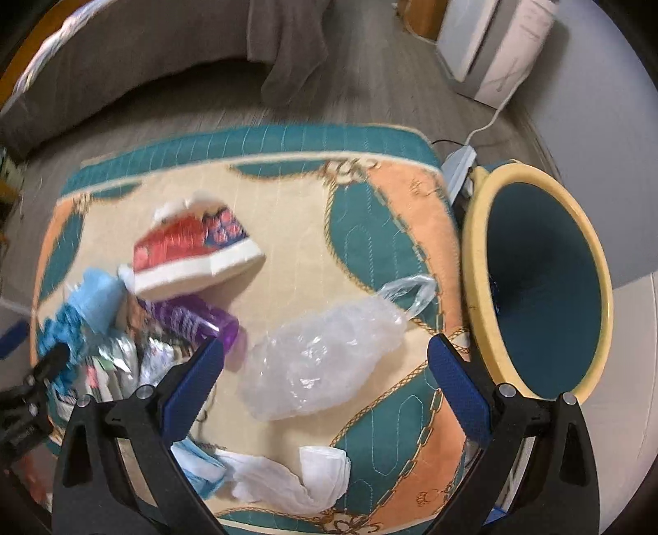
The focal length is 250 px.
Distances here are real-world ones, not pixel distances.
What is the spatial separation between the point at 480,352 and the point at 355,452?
0.114 m

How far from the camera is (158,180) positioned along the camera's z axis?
0.208m

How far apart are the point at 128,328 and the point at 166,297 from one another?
0.259 feet

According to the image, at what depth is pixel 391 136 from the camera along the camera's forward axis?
22.4 cm

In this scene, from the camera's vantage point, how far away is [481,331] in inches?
5.80

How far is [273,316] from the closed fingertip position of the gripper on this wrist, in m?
0.063

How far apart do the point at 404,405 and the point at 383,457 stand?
4.3cm

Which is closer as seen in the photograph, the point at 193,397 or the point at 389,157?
the point at 193,397

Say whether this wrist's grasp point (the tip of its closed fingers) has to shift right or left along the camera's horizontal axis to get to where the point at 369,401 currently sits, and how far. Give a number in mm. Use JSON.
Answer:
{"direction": "right", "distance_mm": 29}

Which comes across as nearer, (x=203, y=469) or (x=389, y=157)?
(x=203, y=469)

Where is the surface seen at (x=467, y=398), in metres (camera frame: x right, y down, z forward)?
(0.049, 0.045, 0.069)

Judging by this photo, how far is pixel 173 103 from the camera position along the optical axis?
58.3cm

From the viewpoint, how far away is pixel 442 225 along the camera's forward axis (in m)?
0.199

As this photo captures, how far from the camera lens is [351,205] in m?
0.202

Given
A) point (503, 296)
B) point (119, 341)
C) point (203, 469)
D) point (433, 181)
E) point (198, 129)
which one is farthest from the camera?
point (198, 129)

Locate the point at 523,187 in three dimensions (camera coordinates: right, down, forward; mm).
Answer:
(220, -91, 205)

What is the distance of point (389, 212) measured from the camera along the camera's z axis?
7.95 inches

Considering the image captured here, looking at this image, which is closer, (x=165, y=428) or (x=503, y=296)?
(x=165, y=428)

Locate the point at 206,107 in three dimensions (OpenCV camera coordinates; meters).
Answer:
(-0.350, -0.474, 0.568)

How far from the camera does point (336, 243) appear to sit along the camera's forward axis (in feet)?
0.634

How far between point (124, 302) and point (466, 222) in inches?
11.94

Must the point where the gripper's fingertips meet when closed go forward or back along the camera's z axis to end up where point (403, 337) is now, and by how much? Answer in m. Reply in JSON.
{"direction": "forward", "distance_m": 0.038}

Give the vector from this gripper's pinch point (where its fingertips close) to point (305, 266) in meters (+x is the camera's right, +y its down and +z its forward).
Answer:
(-0.016, -0.039, 0.060)

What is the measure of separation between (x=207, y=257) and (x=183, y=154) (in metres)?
0.134

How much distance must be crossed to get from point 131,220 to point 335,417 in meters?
0.259

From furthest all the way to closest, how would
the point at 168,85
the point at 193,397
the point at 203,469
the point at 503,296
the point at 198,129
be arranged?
the point at 168,85 → the point at 198,129 → the point at 503,296 → the point at 203,469 → the point at 193,397

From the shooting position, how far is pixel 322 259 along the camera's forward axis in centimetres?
19.0
